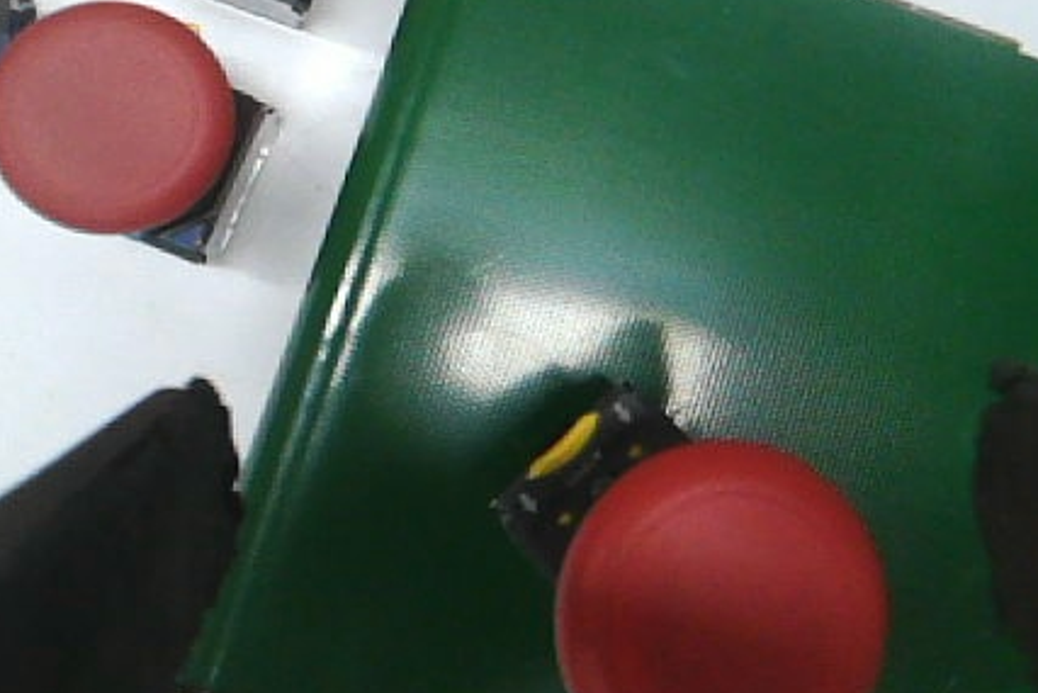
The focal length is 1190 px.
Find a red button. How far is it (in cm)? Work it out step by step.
Pixel: (108, 115)
Endpoints: (110, 3), (110, 232)
Apparent size = 232 − 3 = 229 px
Actual size ≈ 3.7 cm
Depth = focal length × actual size / apparent size = 1190 × 3.7 / 229 = 19.2 cm
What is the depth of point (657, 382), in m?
0.212
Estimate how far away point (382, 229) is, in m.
0.207
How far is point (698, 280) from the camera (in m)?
0.215
